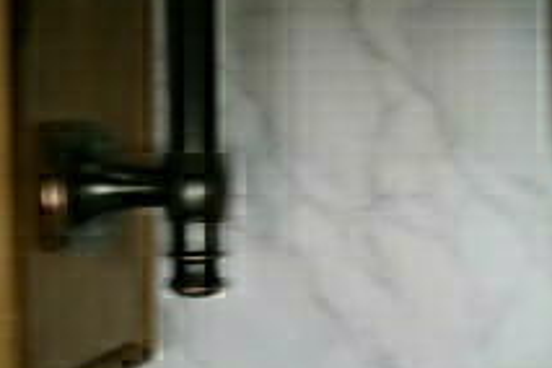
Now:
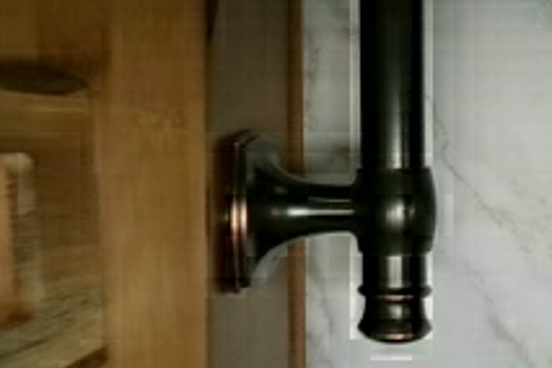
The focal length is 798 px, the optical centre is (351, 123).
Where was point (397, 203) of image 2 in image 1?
[193, 181]
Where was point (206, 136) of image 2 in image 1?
[12, 118]
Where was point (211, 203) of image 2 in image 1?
[24, 174]
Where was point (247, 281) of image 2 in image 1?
[66, 243]
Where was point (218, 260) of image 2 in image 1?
[37, 223]
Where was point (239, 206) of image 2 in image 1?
[57, 180]
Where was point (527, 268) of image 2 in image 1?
[342, 254]
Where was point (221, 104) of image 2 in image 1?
[39, 95]
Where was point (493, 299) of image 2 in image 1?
[314, 281]
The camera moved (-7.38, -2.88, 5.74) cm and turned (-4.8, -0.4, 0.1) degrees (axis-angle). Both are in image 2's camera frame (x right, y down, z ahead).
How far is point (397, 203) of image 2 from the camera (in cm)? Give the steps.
In image 1: (193, 181)
Lens distortion: small
Corrected for the turn = (193, 181) rotated by (4.8, 0.4, -0.1) degrees = (199, 114)
Parallax in x = 199 - 397 = -198 px
Pixels from centre = 199 - 351 = -152 px
Depth = (focal length × move right - pixels from centre × move ahead) / parallax = (798 × (-7.38) - (-152) × 5.74) / (-198) = (-5889.24 - (-872.48)) / (-198) = -5016.76 / (-198) = 25.3 cm
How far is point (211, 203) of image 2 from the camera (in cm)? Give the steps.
In image 1: (24, 174)
Lens distortion: small
Corrected for the turn = (24, 174) rotated by (4.8, 0.4, -0.1) degrees = (31, 108)
Parallax in x = 31 - 211 = -180 px
Pixels from centre = 31 - 351 = -320 px
Depth = (focal length × move right - pixels from centre × move ahead) / parallax = (798 × (-7.38) - (-320) × 5.74) / (-180) = (-5889.24 - (-1836.8)) / (-180) = -4052.44 / (-180) = 22.5 cm
